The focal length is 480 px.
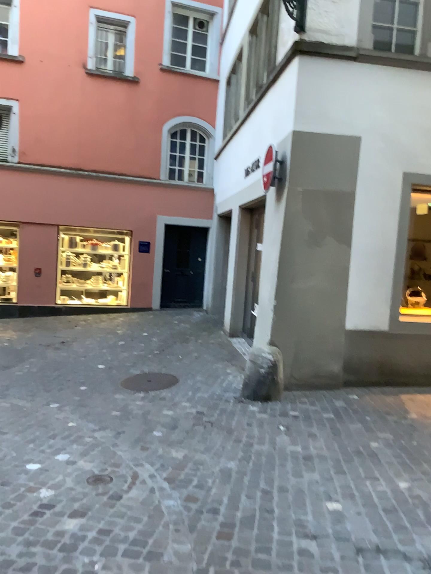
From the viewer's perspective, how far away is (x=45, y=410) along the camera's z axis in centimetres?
447

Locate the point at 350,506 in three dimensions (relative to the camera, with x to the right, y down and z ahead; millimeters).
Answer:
(802, 1338, 2836)

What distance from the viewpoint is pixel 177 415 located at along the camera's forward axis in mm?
4441

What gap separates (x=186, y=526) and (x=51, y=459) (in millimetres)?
1262

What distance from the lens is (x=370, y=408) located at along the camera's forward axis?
4.75m

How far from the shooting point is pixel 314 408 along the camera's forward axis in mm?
4715

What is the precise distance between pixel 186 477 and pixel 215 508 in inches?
17.0

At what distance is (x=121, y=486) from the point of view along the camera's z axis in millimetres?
2998

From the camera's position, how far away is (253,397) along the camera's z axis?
491 centimetres

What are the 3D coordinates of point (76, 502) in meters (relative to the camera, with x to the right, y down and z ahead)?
(-0.80, 1.28, 2.77)

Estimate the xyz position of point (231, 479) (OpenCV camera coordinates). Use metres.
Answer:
(0.11, 1.31, 3.16)

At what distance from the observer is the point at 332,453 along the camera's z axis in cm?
362

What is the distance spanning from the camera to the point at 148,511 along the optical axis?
8.93 ft

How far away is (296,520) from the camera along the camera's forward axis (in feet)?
8.81
